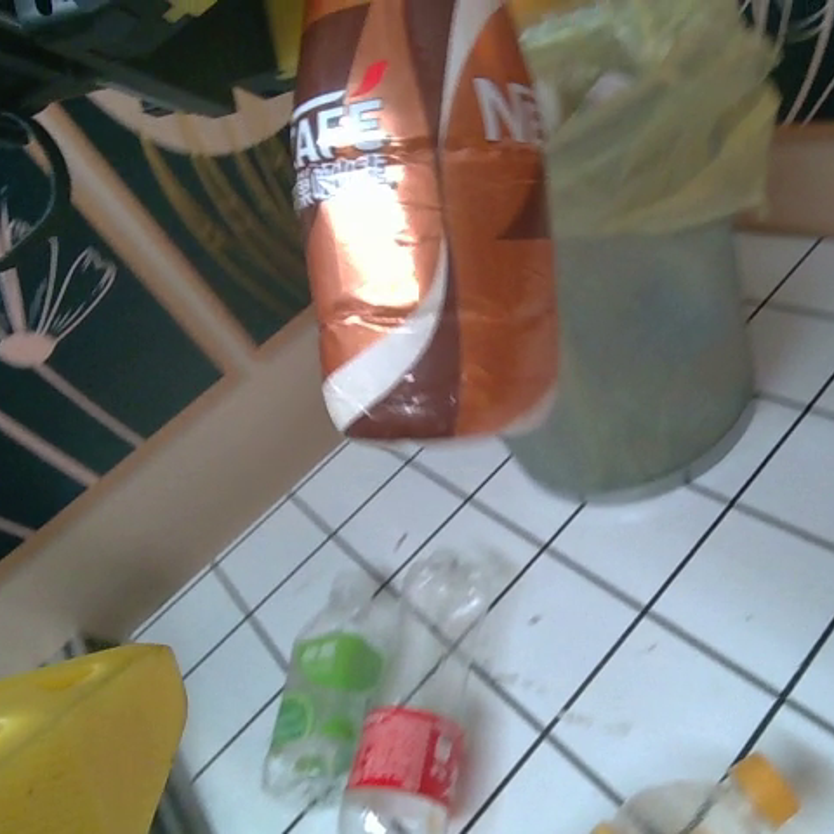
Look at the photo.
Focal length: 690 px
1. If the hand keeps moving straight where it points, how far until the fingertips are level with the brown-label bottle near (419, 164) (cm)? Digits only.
7.7
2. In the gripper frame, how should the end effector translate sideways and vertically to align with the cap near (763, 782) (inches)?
right 4.7, then down 8.5
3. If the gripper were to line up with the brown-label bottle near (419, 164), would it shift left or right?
left
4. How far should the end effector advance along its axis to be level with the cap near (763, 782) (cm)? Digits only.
14.0
